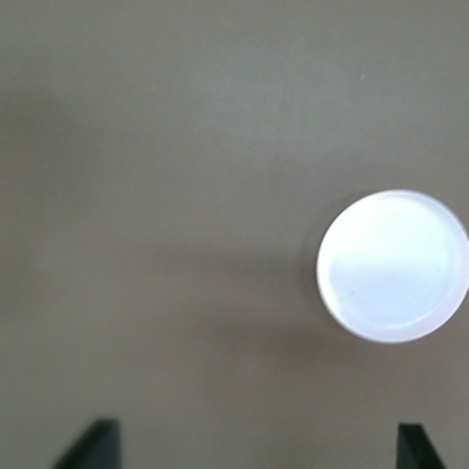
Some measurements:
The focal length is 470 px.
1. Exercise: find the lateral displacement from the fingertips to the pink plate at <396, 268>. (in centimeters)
From here, 14.0 cm to the right.
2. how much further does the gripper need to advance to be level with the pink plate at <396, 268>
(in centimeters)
41.5 cm along the approach axis.
